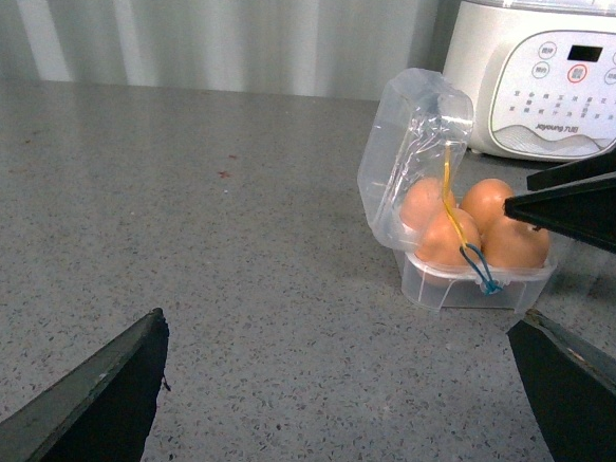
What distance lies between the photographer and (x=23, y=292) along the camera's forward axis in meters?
0.271

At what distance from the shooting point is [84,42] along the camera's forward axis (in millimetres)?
694

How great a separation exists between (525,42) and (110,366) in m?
0.484

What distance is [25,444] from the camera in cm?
5.9

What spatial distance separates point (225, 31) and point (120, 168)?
14.12 inches

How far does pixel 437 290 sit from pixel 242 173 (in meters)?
0.252

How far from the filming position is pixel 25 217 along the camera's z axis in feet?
1.146

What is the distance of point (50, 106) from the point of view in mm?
612

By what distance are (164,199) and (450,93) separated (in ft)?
0.890

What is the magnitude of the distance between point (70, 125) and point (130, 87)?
0.207 metres

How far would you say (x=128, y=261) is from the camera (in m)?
0.305

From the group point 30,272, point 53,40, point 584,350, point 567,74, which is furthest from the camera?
point 53,40

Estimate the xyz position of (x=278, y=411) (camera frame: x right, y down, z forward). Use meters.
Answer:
(-0.015, 0.090, 0.209)

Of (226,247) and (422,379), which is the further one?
(226,247)

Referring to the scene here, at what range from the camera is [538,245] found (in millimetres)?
261

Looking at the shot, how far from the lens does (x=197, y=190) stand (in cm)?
40.6

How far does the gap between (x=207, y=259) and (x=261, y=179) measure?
148mm

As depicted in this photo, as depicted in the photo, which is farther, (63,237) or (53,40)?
(53,40)

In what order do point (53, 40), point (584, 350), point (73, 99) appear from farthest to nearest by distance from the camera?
point (53, 40), point (73, 99), point (584, 350)

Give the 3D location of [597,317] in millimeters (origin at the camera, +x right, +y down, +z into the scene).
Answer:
(196, 59, 285)

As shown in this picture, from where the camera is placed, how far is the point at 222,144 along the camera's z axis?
1.698 ft

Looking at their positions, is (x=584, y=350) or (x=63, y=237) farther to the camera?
(x=63, y=237)

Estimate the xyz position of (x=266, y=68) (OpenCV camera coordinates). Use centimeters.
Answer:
(-6.9, -27.3, 70.8)
